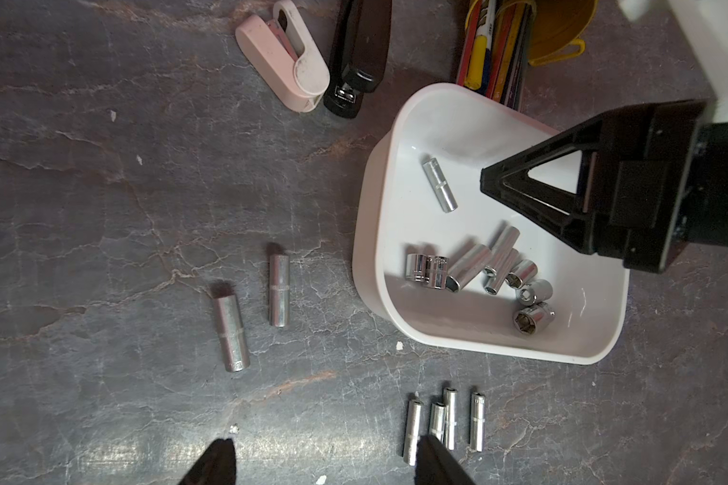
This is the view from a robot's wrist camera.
Question: Suppose the robot wants the slim socket at <230, 329> dead centre in its view. Should it rotate the camera left or right?
Answer: Left

Question: To slide the black stapler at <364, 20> away from the slim socket at <230, 329>, which way do I push it, right or left, from the camera's view?
Answer: Right

Question: Which way, left or right in the camera view, would the short socket at <533, 319> need to slide to close the horizontal gap with the black stapler?
Answer: Left

Question: To move the short socket at <533, 319> off the picture by the shortest route, should it be slid left or right?
Answer: Right

Question: When a scanner sweeps this picture from top to bottom, does it reach the black stapler later than the slim socket at <230, 329>?
Answer: No

